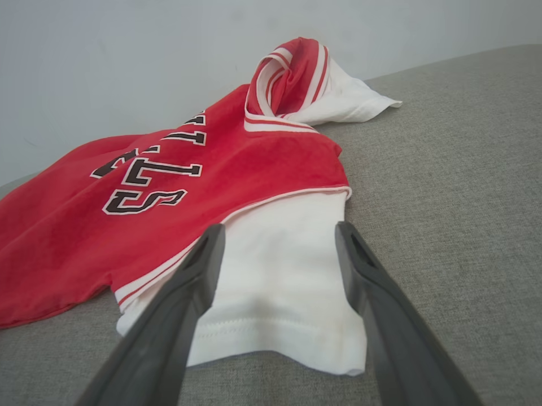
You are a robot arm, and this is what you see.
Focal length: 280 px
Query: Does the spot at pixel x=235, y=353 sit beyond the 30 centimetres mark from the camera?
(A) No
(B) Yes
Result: (A) No
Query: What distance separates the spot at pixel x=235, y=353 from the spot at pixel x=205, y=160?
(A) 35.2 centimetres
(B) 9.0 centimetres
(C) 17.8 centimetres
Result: (C) 17.8 centimetres
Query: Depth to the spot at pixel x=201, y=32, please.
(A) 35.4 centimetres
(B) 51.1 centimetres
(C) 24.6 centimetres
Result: (B) 51.1 centimetres
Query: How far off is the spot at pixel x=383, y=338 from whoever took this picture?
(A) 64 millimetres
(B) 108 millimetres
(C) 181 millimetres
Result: (A) 64 millimetres
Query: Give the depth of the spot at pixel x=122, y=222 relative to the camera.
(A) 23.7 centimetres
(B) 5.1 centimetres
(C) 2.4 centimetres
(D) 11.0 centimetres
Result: (A) 23.7 centimetres
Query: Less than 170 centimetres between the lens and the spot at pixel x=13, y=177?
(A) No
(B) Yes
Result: (B) Yes
